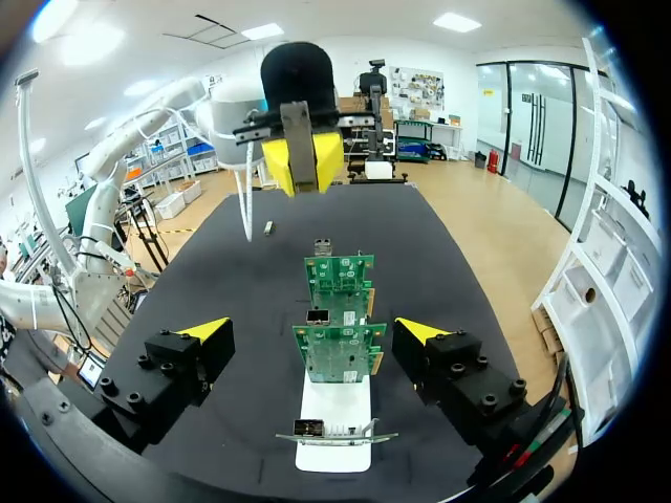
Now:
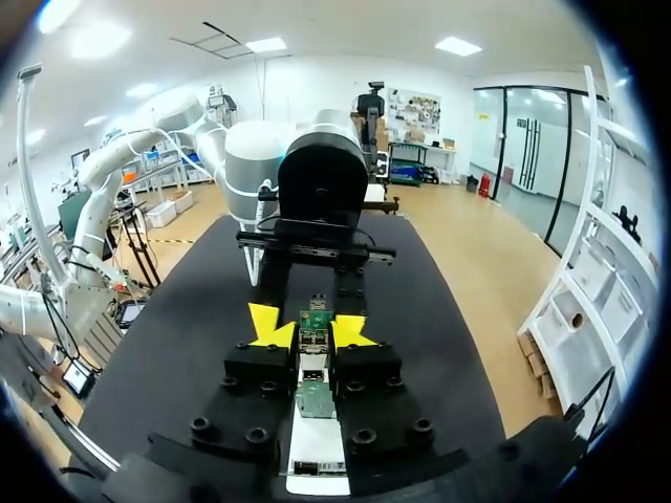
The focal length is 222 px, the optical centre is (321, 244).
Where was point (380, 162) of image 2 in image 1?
[386, 140]
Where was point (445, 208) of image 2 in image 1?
[454, 183]
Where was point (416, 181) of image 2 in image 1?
[424, 158]
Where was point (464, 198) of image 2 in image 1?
[473, 174]
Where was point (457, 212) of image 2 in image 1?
[467, 187]
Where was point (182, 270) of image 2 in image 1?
[189, 249]
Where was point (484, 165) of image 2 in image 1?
[492, 141]
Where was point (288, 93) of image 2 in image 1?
hidden
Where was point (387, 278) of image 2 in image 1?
[397, 241]
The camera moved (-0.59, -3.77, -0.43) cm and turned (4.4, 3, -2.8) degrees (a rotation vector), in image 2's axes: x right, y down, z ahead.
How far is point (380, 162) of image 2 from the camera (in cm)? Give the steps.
In image 1: (386, 140)
Lens distortion: too large to triangulate
Depth by eye ≈ 319.2 cm
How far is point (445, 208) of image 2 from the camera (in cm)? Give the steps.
In image 1: (454, 183)
Lens distortion: too large to triangulate
Depth by eye ≈ 276.6 cm
